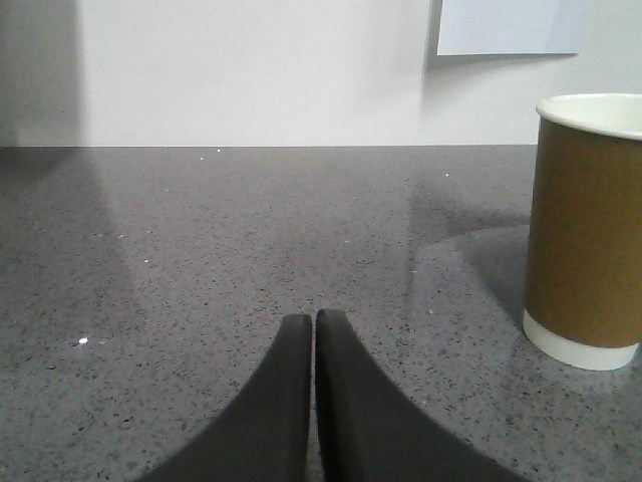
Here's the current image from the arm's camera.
Of the two, the spot at (104, 435) and the spot at (551, 261), which one is farther back?
spot at (551, 261)

Are the camera and the spot at (102, 301) less than 600 mm apart?
Yes.

How much distance separates the camera from the spot at (29, 86)? I need it in mm. No need to be exact. Just the number.
614

I need to know if the spot at (383, 296) is closer than 670 mm to the camera.
Yes.

Estimate the distance from the camera to the spot at (313, 71). I need it in mm. No need to be exact. Just the number.
611

Please determine how far apart the spot at (104, 435) and the spot at (551, 261) are. I need it in mm. No need to be exact. Just the number.
225

Tell me how far into the scene the spot at (266, 318) sits, measured from the camera. I need it in mm. No need to be exact. Just the number.
289

